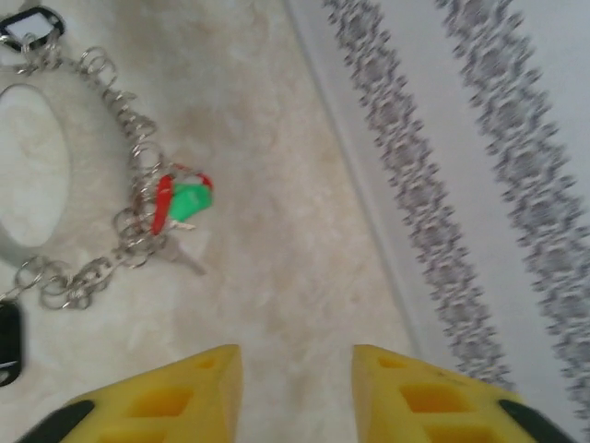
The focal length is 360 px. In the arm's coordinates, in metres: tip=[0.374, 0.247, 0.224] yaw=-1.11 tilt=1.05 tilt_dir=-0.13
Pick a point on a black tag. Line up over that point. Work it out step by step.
Black tag: pixel (11, 318)
Going straight down, the gripper lands at: (72, 359)
Error right in the picture: about -0.038 m
Error up in the picture: about 0.023 m
Picture right, in the arm's axes = (cos(yaw), sin(yaw)) = (cos(-1.11), sin(-1.11)) = (0.445, -0.896)
Picture up, in the arm's axes = (-sin(yaw), cos(yaw)) = (0.896, 0.445)
Move = error right * picture right + error up * picture up = -0.038 * (0.445, -0.896) + 0.023 * (0.896, 0.445) = (0.004, 0.044) m
Goal = tip + move = (0.374, 0.247) + (0.004, 0.044) = (0.378, 0.291) m
Distance to move = sqrt(0.004^2 + 0.044^2) = 0.044 m
Lined up before the move (within 0.02 m)? 0.044 >= 0.02, so no
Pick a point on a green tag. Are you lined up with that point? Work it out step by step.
Green tag: pixel (191, 198)
Going straight down, the gripper lands at: (72, 359)
Error right in the picture: about 0.065 m
Error up in the picture: about 0.132 m
Picture right, in the arm's axes = (cos(yaw), sin(yaw)) = (cos(-1.11), sin(-1.11)) = (0.445, -0.896)
Picture up, in the arm's axes = (-sin(yaw), cos(yaw)) = (0.896, 0.445)
Move = error right * picture right + error up * picture up = 0.065 * (0.445, -0.896) + 0.132 * (0.896, 0.445) = (0.147, 0.001) m
Goal = tip + move = (0.374, 0.247) + (0.147, 0.001) = (0.521, 0.248) m
Distance to move = sqrt(0.147^2 + 0.001^2) = 0.147 m
Lined up (within 0.02 m)? 0.147 >= 0.02, so no
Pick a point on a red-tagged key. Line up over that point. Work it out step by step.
Red-tagged key: pixel (167, 184)
Going straight down, the gripper lands at: (72, 359)
Error right in the picture: about 0.035 m
Error up in the picture: about 0.130 m
Picture right, in the arm's axes = (cos(yaw), sin(yaw)) = (cos(-1.11), sin(-1.11)) = (0.445, -0.896)
Picture up, in the arm's axes = (-sin(yaw), cos(yaw)) = (0.896, 0.445)
Move = error right * picture right + error up * picture up = 0.035 * (0.445, -0.896) + 0.130 * (0.896, 0.445) = (0.132, 0.026) m
Goal = tip + move = (0.374, 0.247) + (0.132, 0.026) = (0.506, 0.273) m
Distance to move = sqrt(0.132^2 + 0.026^2) = 0.135 m
Lined up before the move (within 0.02 m)? 0.135 >= 0.02, so no
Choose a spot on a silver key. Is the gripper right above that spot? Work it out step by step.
Silver key: pixel (171, 253)
Going straight down, the gripper lands at: (72, 359)
Error right in the picture: about 0.058 m
Error up in the picture: about 0.084 m
Picture right, in the arm's axes = (cos(yaw), sin(yaw)) = (cos(-1.11), sin(-1.11)) = (0.445, -0.896)
Picture up, in the arm's axes = (-sin(yaw), cos(yaw)) = (0.896, 0.445)
Move = error right * picture right + error up * picture up = 0.058 * (0.445, -0.896) + 0.084 * (0.896, 0.445) = (0.101, -0.015) m
Goal = tip + move = (0.374, 0.247) + (0.101, -0.015) = (0.475, 0.232) m
Distance to move = sqrt(0.101^2 + (-0.015)^2) = 0.102 m
Lined up (within 0.02 m)? 0.102 >= 0.02, so no
